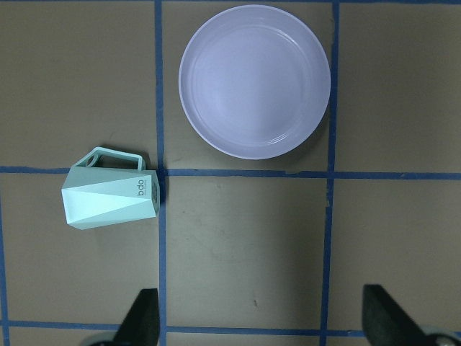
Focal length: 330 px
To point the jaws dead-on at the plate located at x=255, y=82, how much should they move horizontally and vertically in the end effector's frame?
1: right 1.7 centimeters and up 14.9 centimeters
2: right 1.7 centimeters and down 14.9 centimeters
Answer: 1
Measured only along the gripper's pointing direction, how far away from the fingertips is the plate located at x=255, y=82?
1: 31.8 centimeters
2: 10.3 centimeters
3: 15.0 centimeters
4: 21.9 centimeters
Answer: 1
